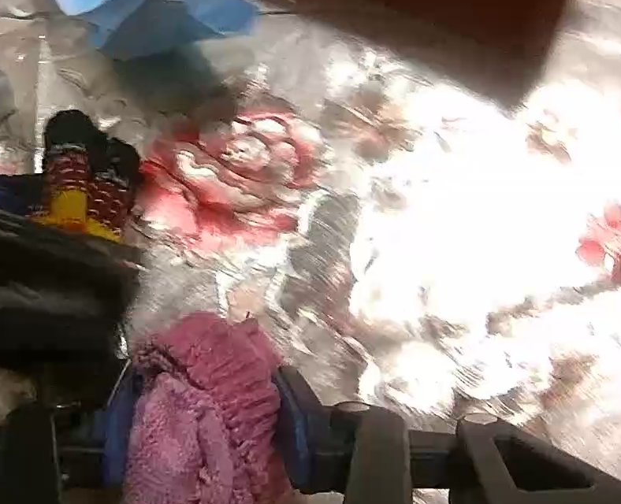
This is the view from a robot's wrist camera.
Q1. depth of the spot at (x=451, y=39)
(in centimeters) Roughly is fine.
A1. Looks like 24 centimeters.

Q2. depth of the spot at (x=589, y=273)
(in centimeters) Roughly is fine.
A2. Looks like 19 centimeters.

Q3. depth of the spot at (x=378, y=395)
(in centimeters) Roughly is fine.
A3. Looks like 18 centimeters.

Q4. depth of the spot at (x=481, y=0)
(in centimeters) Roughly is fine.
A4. Looks like 22 centimeters.

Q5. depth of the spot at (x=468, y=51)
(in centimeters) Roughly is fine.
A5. Looks like 24 centimeters.

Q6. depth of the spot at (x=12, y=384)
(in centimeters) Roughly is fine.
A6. Looks like 18 centimeters.

